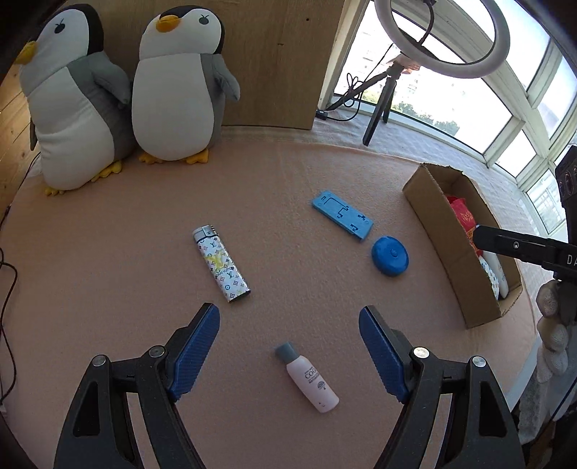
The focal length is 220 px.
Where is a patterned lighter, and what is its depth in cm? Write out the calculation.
Pixel: (221, 263)
Endpoints: (209, 269), (230, 256)
Span in the image = √((230 − 209)² + (269 − 256)²) = 25 px
True span ≈ 2.2 cm
Distance = focal length × true span / span in the image = 220 × 2.2 / 25 = 19.4 cm
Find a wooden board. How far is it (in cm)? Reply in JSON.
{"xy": [281, 61], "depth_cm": 25.7}
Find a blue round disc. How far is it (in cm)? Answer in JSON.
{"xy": [390, 255], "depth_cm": 23.6}
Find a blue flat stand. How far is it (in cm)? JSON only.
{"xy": [342, 215], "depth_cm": 26.0}
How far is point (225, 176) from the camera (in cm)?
26.2
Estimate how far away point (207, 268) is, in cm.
19.9
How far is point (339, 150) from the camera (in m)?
0.344
